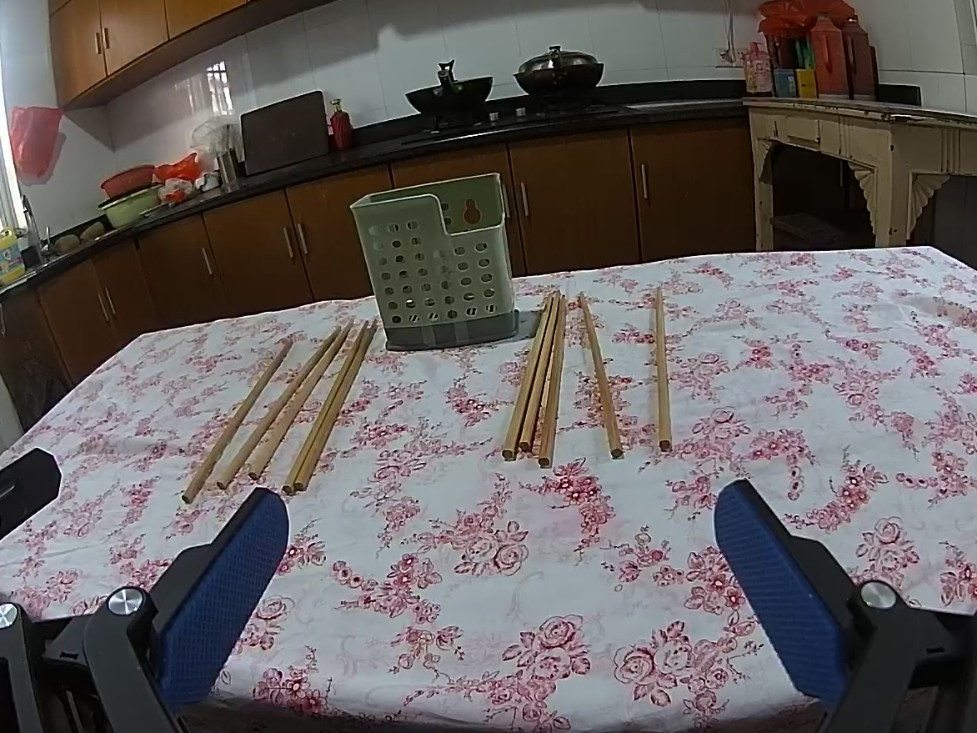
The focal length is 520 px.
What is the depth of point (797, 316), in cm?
42.7
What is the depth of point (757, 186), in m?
1.43
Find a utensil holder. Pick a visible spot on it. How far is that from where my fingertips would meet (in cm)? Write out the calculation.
Where the fingertips would meet: at (507, 483), depth ≈ 12.9 cm
Utensil holder: at (433, 268), depth ≈ 44.5 cm
Ahead = object depth - fingertip depth = 44.5 - 12.9 = 31.6 cm
Right of the fingertips ≈ -6.2 cm
Down from the fingertips ≈ -10.1 cm
Total distance = sqrt(ahead^2 + right^2 + down^2) = sqrt(31.6^2 + (-6.2)^2 + (-10.1)^2) = 33.7 cm
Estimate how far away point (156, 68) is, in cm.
177.1
